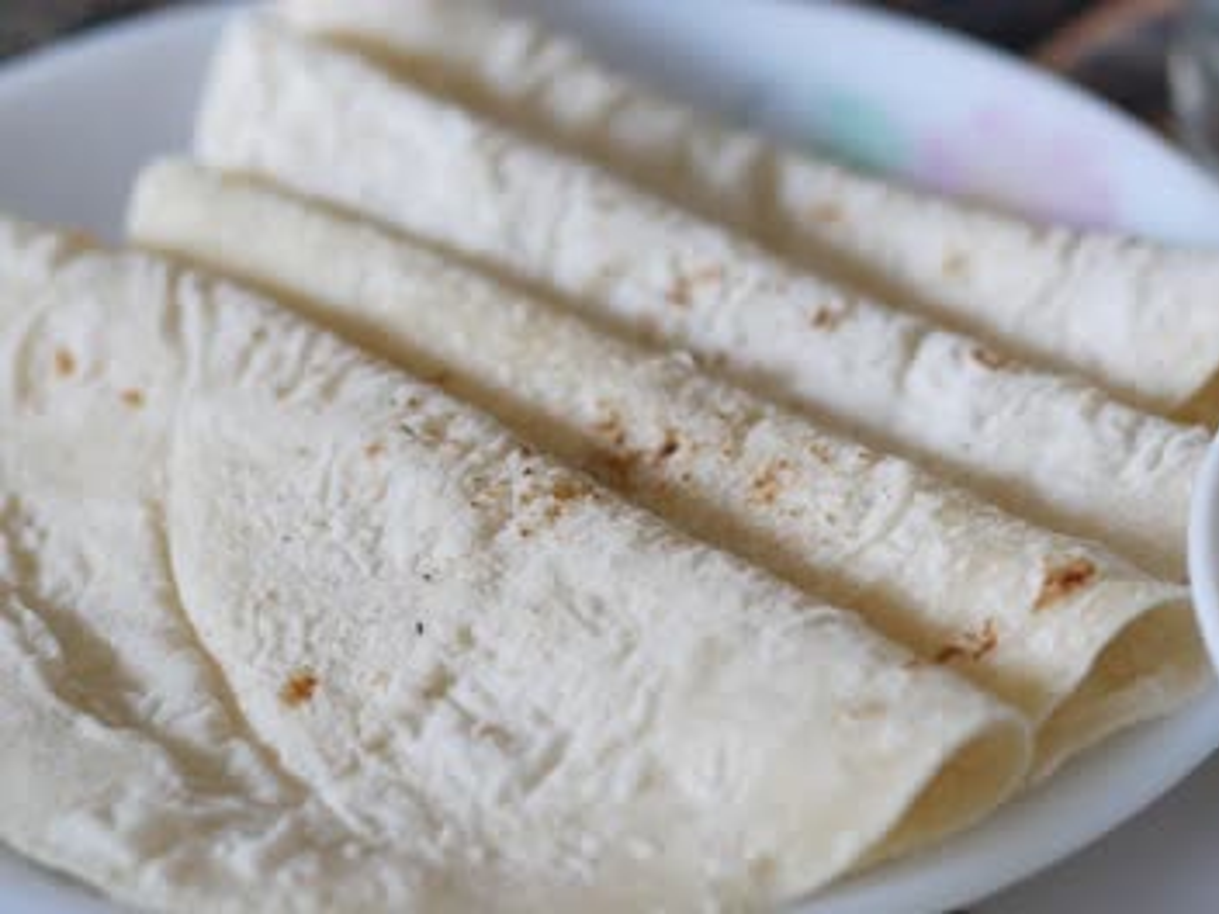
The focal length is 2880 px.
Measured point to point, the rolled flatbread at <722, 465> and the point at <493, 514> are 3 cm apart.
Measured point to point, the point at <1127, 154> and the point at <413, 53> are 13 cm apart.
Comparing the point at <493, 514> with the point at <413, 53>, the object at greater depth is the point at <413, 53>.
